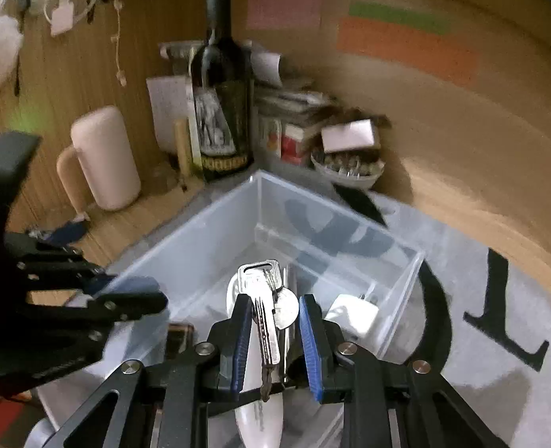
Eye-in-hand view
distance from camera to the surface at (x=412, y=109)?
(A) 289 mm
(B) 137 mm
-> (A) 289 mm
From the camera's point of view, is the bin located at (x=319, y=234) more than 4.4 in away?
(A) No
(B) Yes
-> (B) Yes
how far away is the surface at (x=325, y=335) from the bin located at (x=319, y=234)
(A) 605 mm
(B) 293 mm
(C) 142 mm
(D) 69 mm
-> (C) 142 mm
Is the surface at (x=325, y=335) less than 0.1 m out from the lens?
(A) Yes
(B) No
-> (A) Yes
